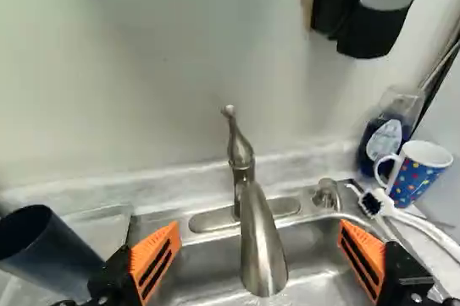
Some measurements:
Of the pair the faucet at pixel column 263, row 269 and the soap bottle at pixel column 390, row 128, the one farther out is the soap bottle.
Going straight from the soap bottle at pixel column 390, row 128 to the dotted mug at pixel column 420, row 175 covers 0.115m.
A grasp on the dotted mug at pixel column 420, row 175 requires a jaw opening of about 0.096m.
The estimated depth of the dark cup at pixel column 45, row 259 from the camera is 0.257m.
